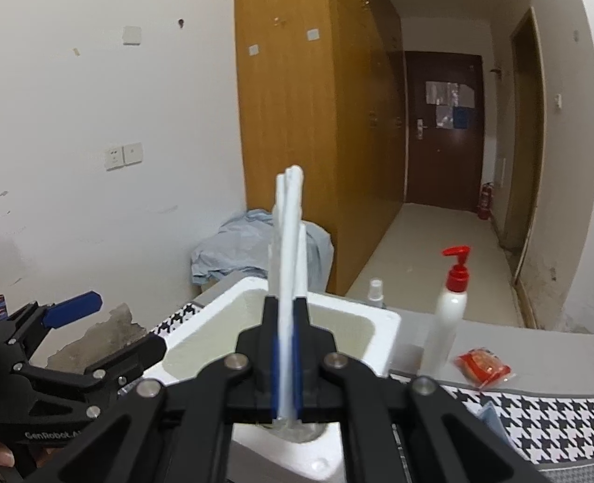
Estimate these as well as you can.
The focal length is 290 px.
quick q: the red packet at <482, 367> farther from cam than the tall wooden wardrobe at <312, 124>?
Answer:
No.
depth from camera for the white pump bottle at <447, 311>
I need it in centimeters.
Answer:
29.1 cm.
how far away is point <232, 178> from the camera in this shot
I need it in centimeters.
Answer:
The depth is 155.6 cm.
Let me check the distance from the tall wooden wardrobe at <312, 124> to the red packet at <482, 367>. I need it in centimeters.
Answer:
Straight line: 126.2 cm.
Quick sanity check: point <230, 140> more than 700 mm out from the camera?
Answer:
Yes.
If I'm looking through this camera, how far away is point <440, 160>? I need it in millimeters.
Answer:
3201 mm from the camera.
